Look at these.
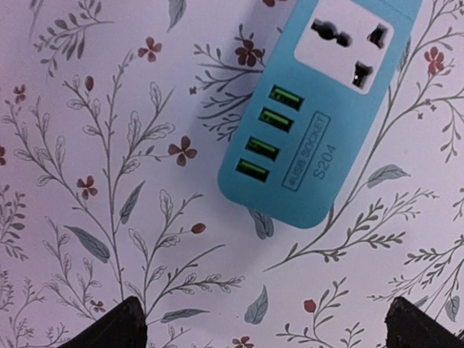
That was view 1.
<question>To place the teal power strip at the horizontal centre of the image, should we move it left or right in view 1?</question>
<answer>Left</answer>
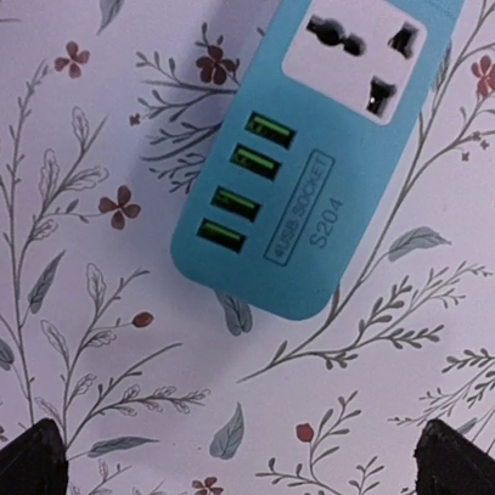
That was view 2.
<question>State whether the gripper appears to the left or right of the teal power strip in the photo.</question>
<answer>Left</answer>
